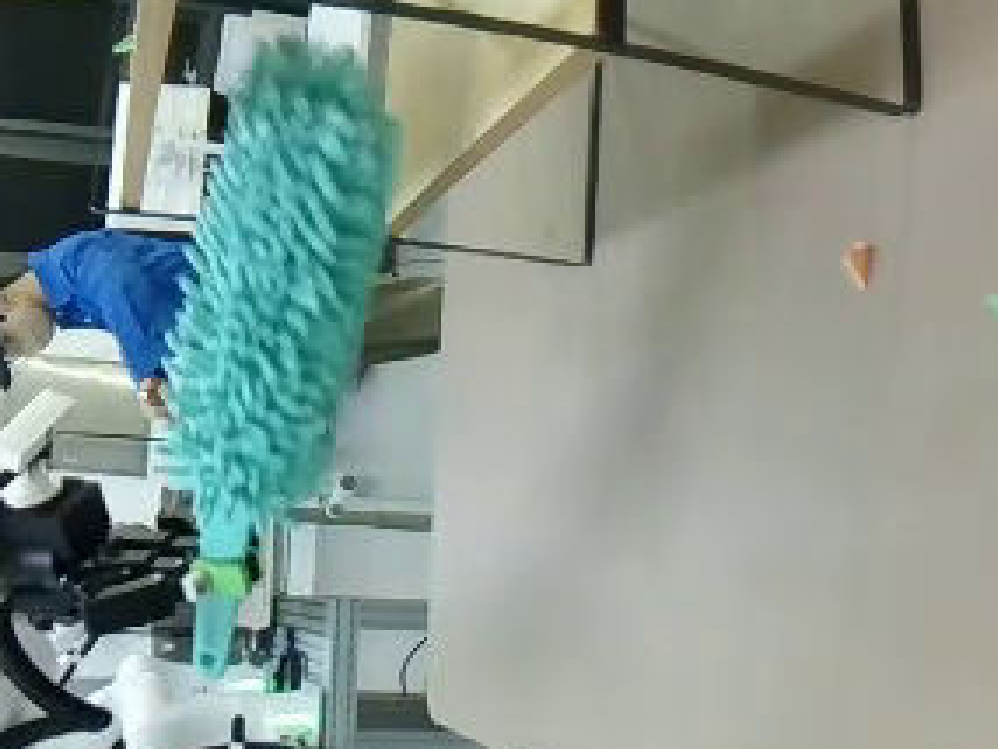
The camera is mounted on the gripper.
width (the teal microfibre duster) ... 0.099 metres
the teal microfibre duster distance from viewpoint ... 0.640 metres
